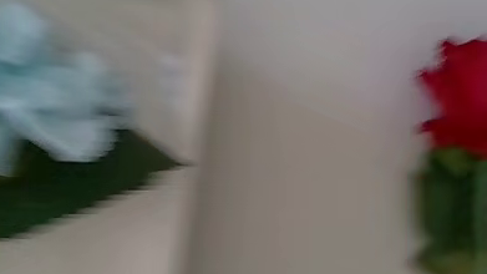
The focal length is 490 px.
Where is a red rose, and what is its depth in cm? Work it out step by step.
Pixel: (461, 81)
Edges: (452, 41), (452, 146)
Span in the image = 146 − 41 = 105 px
Real span ≈ 5.8 cm
Depth = focal length × real span ÷ span in the image = 490 × 5.8 ÷ 105 = 27.1 cm
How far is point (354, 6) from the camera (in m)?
0.296
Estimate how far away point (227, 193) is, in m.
0.286
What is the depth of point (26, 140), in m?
0.192
